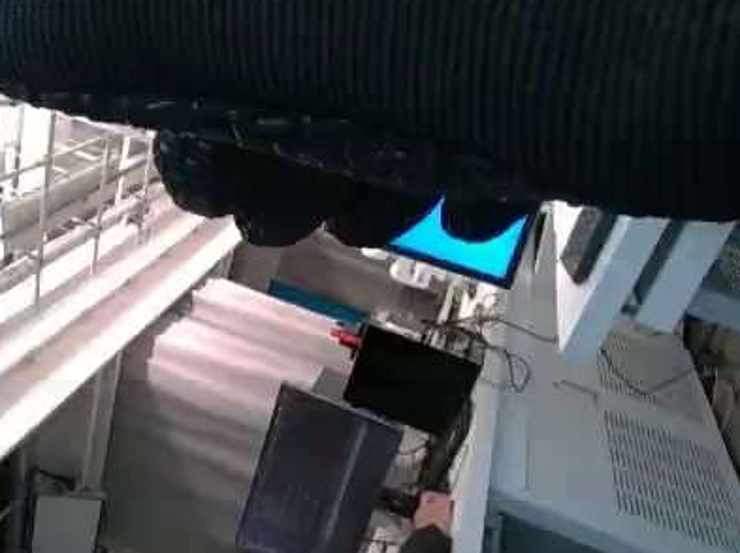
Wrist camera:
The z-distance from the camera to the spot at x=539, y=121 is 0.063 metres.
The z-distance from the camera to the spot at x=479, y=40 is 0.062 metres.
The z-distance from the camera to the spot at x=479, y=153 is 0.066 metres.
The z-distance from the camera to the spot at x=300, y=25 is 0.064 metres.
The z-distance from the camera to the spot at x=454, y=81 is 0.063 metres.
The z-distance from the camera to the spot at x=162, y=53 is 0.069 metres.
